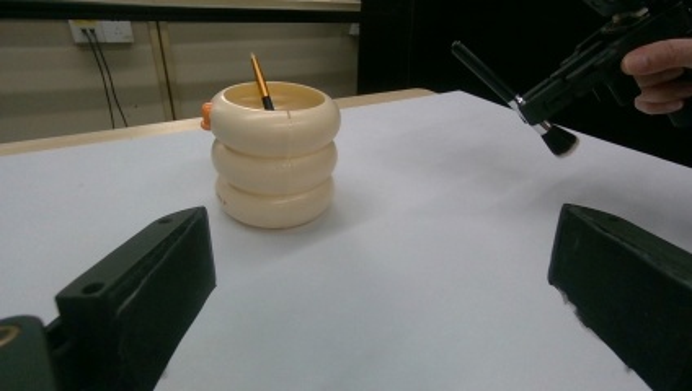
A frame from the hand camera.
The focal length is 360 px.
distance the spot at pixel [510, 173] to the holder at [275, 155]	29.7 centimetres
depth reading for the holder at [275, 155]	25.2 centimetres
distance from camera to the spot at pixel [668, 38]	26.7 centimetres
camera-nearest of the spot at pixel [312, 168] and the spot at pixel [541, 334]	The spot at pixel [541, 334]
front-most of the spot at pixel [539, 26], the spot at pixel [510, 173]	The spot at pixel [510, 173]
the spot at pixel [146, 272] distance to camera	6.3 centimetres
the spot at pixel [495, 31] distance from viewpoint	114.6 centimetres
